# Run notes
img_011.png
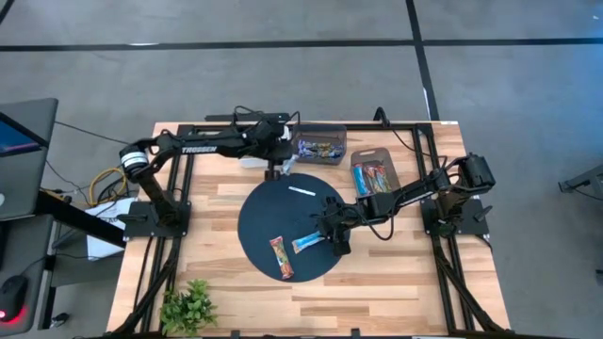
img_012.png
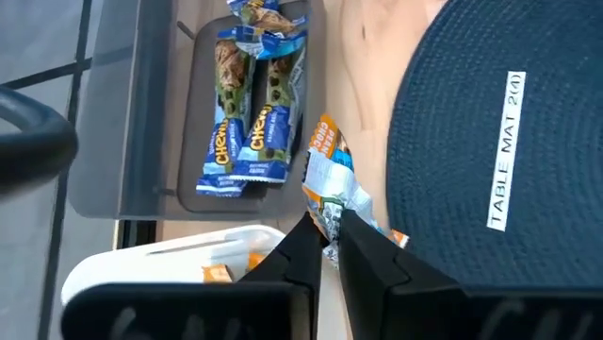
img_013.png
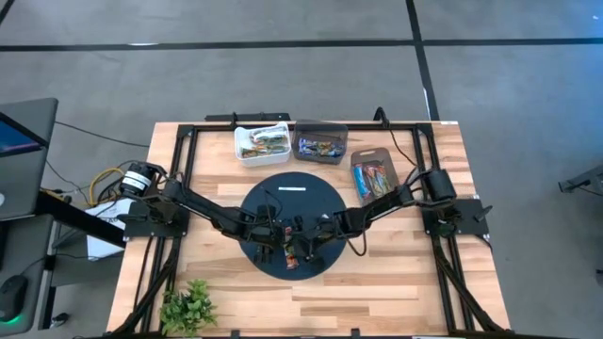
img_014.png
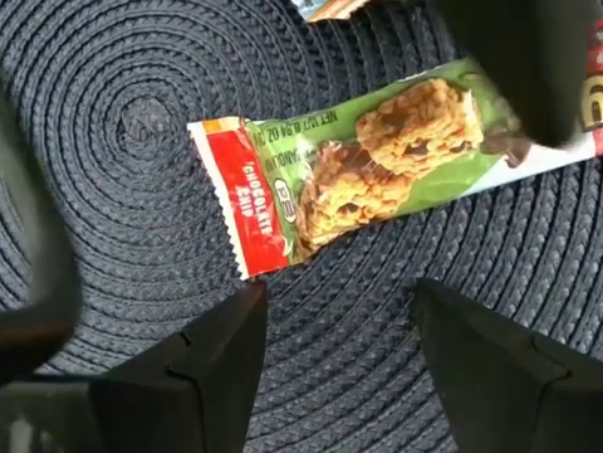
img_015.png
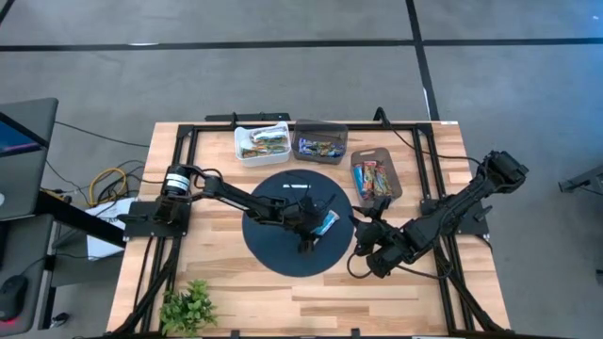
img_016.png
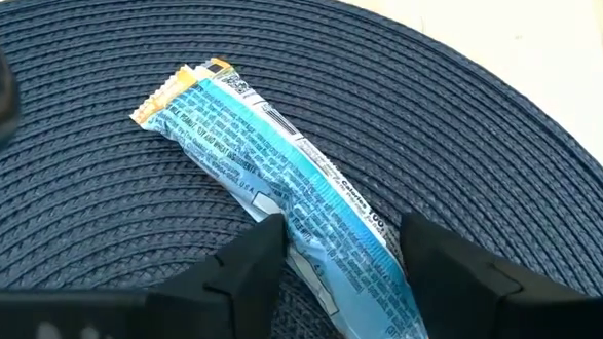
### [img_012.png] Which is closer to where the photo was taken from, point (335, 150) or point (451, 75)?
point (335, 150)

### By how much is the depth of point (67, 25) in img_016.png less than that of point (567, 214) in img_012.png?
30 mm

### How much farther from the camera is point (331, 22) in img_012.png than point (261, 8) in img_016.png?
98 mm

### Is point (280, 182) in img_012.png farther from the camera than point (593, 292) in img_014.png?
yes

